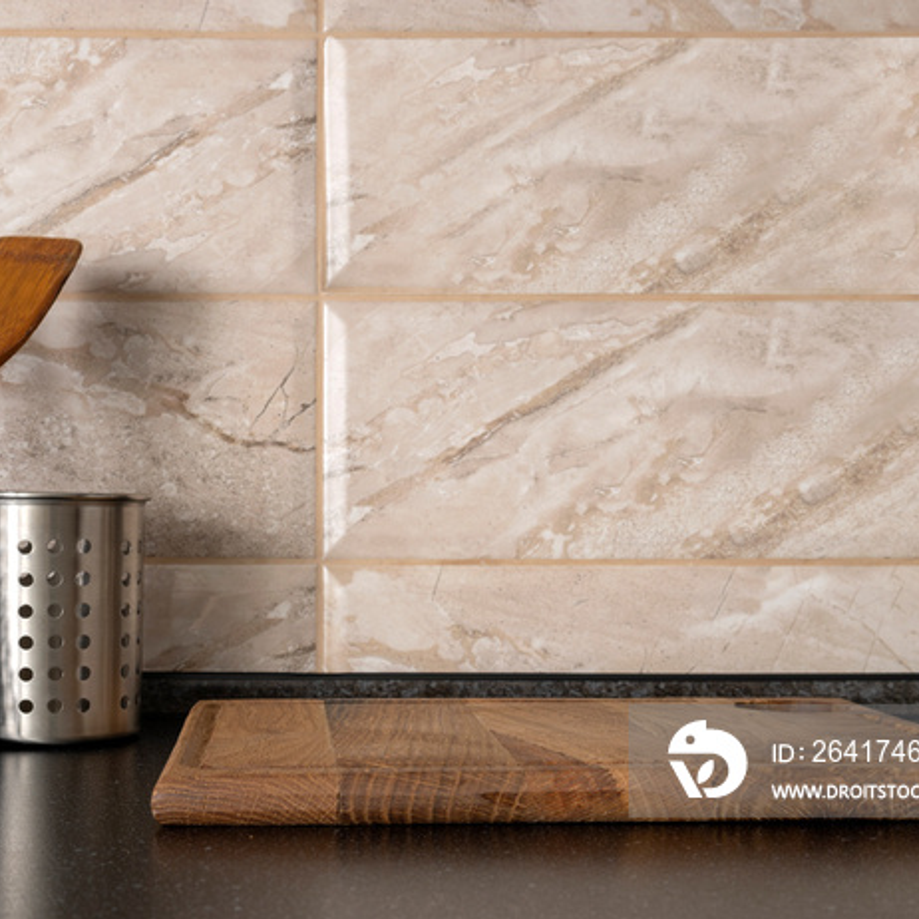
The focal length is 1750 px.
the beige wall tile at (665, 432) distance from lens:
103 centimeters.
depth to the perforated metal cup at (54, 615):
92 centimeters.
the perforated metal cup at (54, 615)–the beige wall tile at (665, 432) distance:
38 centimeters.
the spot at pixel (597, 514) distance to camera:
103 centimeters.
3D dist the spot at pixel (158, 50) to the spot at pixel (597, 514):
38 centimeters.
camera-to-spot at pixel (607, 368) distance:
103 centimeters.
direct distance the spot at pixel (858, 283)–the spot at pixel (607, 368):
16 centimeters.
